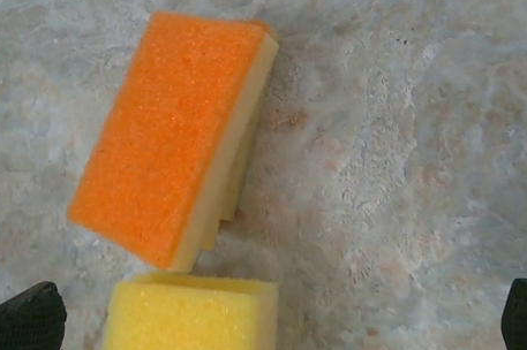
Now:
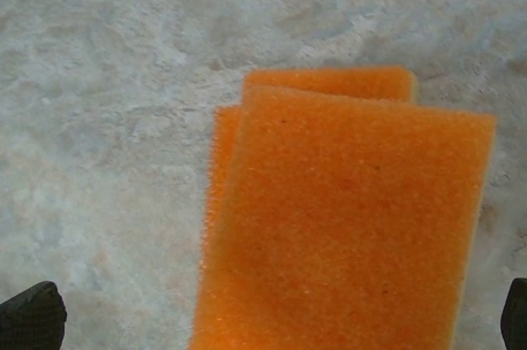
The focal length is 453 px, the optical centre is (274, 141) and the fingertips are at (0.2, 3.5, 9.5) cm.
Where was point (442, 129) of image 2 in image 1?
[239, 34]
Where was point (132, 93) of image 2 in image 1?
[112, 38]
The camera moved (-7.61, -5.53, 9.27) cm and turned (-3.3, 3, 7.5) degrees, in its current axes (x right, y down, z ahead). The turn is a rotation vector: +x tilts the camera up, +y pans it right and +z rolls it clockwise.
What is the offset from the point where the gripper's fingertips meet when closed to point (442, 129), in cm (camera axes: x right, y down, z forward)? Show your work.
In image 1: (239, 34)
Lens distortion: small
Without the rotation = (239, 34) rotated by (3.3, -3, -7.5) degrees = (199, 13)
Disparity in x = 199 − 442 = -243 px
Pixels from centre = 199 − 274 = -75 px
Depth = (focal length × move right − pixels from centre × move ahead) ÷ disparity = (453 × (-7.61) − (-75) × 9.27) ÷ (-243) = (-3447.33 − (-695.25)) ÷ (-243) = -2752.08 ÷ (-243) = 11.3 cm
Right of the camera = (x − centre x) × depth ÷ focal length = (442 − 274) × 11.3 ÷ 453 = 4.2 cm
Down from the camera = (y − centre y) × depth ÷ focal length = (129 − 141) × 11.3 ÷ 453 = -0.3 cm
Offset = (right, down, depth) − fingertips = (4.2, -0.3, 11.3) − (0.2, 3.5, 9.5) = (4.0, -3.8, 1.8) cm
Between the fingers? no
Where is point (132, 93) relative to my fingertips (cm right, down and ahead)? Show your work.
In image 1: (112, 38)
Lens distortion: small
Without the rotation = (112, 38) rotated by (3.3, -3, -7.5) degrees = (68, 32)
Disparity in x = 68 − 132 = -64 px
Pixels from centre = 68 − 274 = -206 px
Depth = (focal length × move right − pixels from centre × move ahead) ÷ disparity = (453 × (-7.61) − (-206) × 9.27) ÷ (-64) = (-3447.33 − (-1909.62)) ÷ (-64) = -1537.71 ÷ (-64) = 24.0 cm
Right of the camera = (x − centre x) × depth ÷ focal length = (132 − 274) × 24.0 ÷ 453 = -7.5 cm
Down from the camera = (y − centre y) × depth ÷ focal length = (93 − 141) × 24.0 ÷ 453 = -2.5 cm
Offset = (right, down, depth) − fingertips = (-7.5, -2.5, 24.0) − (0.2, 3.5, 9.5) = (-7.7, -6.0, 14.5) cm
Between the fingers? no
